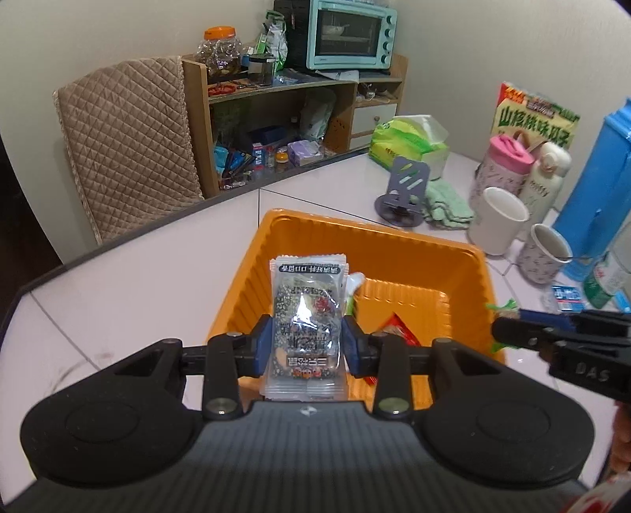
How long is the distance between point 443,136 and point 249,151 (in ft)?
2.575

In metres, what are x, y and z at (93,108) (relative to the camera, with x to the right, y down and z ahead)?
(-0.660, -0.433, 0.644)

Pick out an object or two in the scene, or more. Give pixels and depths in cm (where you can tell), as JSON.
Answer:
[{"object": "clear grey snack packet", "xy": [306, 316]}, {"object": "orange tray", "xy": [379, 253], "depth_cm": 35.3}, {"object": "quilted chair", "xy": [126, 138], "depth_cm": 76.9}, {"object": "blue jug", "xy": [600, 190]}]

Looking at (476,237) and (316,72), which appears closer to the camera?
(476,237)

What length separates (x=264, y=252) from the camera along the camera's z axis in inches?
12.72

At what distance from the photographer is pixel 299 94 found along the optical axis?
1.264 meters

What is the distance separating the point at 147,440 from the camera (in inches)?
1.71

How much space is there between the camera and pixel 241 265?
0.294 metres

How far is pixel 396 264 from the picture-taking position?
35.7 cm

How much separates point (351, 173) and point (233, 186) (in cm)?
58.1

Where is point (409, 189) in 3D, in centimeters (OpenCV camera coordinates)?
(15.4, -9.2, 42.8)

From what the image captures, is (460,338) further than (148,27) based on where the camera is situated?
No

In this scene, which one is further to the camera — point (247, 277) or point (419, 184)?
point (419, 184)

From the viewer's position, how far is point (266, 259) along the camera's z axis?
1.082 ft

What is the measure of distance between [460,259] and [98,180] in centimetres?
101.9

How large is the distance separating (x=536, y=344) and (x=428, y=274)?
0.716ft

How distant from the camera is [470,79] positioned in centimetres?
90.3

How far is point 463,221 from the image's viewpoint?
45.4cm
